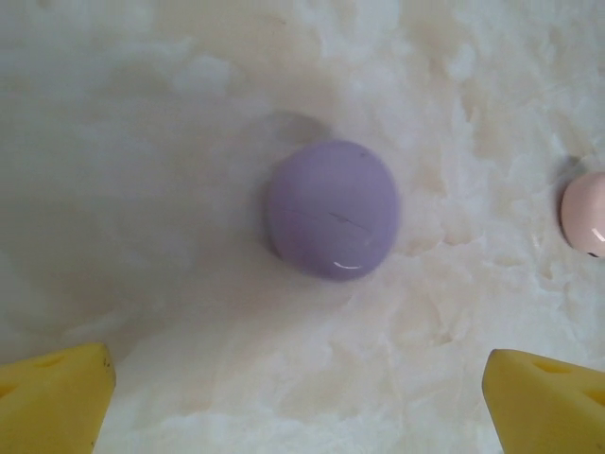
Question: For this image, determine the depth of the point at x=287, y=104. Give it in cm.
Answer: 13.9 centimeters

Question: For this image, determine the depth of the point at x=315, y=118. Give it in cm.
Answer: 14.4 centimeters

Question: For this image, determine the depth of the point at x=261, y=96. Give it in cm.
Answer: 13.4 centimeters

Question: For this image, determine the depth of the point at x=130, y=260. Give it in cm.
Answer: 11.0 centimeters

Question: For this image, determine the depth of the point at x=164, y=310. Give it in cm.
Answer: 11.4 centimeters

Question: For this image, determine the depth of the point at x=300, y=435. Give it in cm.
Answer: 13.0 centimeters

